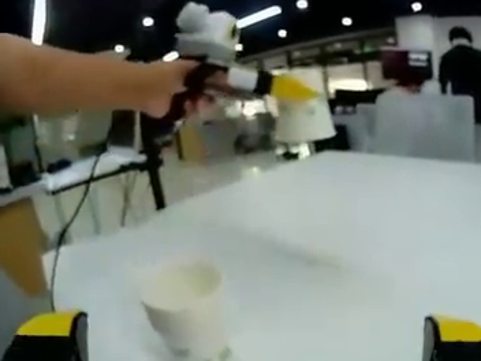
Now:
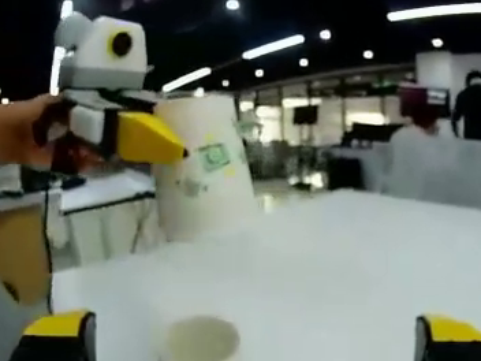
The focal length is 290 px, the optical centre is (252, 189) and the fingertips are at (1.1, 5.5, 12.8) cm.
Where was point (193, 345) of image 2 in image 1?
[178, 289]
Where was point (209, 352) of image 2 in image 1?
[195, 295]
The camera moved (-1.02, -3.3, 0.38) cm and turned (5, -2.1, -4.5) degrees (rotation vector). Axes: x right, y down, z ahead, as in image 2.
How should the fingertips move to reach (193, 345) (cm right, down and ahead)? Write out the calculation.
Match in image 1: (178, 289)
Lens distortion: too large to triangulate
Estimated depth ≈ 22.5 cm
Right of the camera ≈ -5.2 cm
Down from the camera ≈ 13.7 cm
From the fingertips = (right, down, depth) - fingertips = (-5.2, 13.7, 22.5) - (1.1, 5.5, 12.8) = (-6.3, 8.2, 9.7) cm
Between the fingers? no
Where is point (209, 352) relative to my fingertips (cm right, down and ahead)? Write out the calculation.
Match in image 1: (195, 295)
Lens distortion: too large to triangulate
Estimated depth ≈ 22.0 cm
Right of the camera ≈ -3.7 cm
Down from the camera ≈ 14.0 cm
From the fingertips = (right, down, depth) - fingertips = (-3.7, 14.0, 22.0) - (1.1, 5.5, 12.8) = (-4.8, 8.5, 9.2) cm
Between the fingers? no
